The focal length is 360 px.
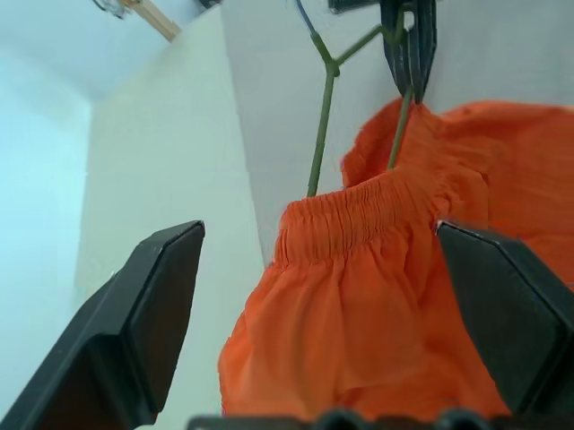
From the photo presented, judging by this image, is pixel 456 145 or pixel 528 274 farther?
pixel 456 145

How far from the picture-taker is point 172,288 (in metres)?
0.077

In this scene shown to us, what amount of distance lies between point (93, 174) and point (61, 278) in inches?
8.05

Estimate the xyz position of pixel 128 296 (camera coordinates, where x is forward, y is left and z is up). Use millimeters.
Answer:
(65, 29, -15)

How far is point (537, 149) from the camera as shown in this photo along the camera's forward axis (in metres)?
0.260

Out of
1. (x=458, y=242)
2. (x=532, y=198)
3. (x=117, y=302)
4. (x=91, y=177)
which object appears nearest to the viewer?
(x=117, y=302)

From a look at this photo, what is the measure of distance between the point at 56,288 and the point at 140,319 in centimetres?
62.5

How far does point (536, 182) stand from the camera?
0.254 m

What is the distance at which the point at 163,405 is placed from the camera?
7.2 cm

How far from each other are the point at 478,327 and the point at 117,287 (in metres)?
0.082

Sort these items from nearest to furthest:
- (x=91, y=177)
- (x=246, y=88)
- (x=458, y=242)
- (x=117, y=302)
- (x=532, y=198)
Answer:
(x=117, y=302) → (x=458, y=242) → (x=532, y=198) → (x=246, y=88) → (x=91, y=177)

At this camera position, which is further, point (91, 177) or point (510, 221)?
point (91, 177)

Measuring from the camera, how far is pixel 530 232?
24.7 centimetres

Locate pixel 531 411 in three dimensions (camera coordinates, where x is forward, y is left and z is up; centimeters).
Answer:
(6.7, -4.7, -3.8)

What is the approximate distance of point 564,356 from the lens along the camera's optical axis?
6.1 centimetres

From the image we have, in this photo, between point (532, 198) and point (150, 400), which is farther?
point (532, 198)

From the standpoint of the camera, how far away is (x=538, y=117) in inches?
10.30

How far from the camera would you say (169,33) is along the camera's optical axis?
0.691 metres

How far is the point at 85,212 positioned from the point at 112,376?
2.218 ft

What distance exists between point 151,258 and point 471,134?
275mm

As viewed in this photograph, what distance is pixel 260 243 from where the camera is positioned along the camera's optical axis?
0.401m

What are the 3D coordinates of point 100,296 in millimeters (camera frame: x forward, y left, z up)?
(67, 35, -15)

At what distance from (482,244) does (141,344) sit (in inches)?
3.04
